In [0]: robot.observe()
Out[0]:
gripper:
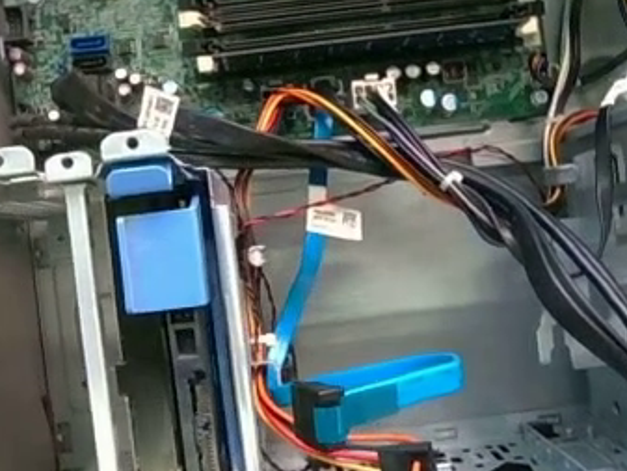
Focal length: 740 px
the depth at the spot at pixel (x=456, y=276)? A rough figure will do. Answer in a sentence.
Looking through the camera, the spot at pixel (x=456, y=276) is about 36 centimetres away.
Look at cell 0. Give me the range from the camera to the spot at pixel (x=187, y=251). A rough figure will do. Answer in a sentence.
The spot at pixel (x=187, y=251) has a depth from the camera of 20 centimetres.
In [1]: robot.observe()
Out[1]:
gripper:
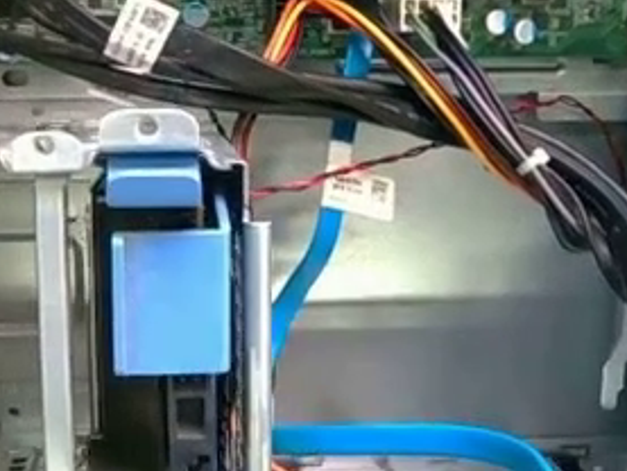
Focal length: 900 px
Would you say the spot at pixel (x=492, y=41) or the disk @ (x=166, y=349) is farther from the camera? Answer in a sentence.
Checking the spot at pixel (x=492, y=41) against the disk @ (x=166, y=349), the farther from the camera turns out to be the spot at pixel (x=492, y=41).
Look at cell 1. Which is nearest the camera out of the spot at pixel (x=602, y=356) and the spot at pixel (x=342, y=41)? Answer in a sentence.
The nearer to the camera, of the spot at pixel (x=602, y=356) and the spot at pixel (x=342, y=41), is the spot at pixel (x=342, y=41).
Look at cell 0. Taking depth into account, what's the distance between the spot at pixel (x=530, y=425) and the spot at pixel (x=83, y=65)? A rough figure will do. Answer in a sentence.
As the crow flies, the spot at pixel (x=530, y=425) to the spot at pixel (x=83, y=65) is 27 centimetres.
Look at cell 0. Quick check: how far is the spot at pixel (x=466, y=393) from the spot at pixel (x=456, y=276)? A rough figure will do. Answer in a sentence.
In the real scene, the spot at pixel (x=466, y=393) and the spot at pixel (x=456, y=276) are separated by 6 centimetres, point to point.
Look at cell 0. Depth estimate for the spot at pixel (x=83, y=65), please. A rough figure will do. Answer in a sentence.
The distance between the lens and the spot at pixel (x=83, y=65) is 32 centimetres.
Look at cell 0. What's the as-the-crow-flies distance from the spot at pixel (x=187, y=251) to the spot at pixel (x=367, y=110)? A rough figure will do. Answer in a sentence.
From the spot at pixel (x=187, y=251) to the spot at pixel (x=367, y=110) it is 14 centimetres.
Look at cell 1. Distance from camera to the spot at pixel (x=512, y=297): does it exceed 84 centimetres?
Nope.
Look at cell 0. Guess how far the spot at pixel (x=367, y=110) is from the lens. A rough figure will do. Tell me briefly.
The depth of the spot at pixel (x=367, y=110) is 31 centimetres.
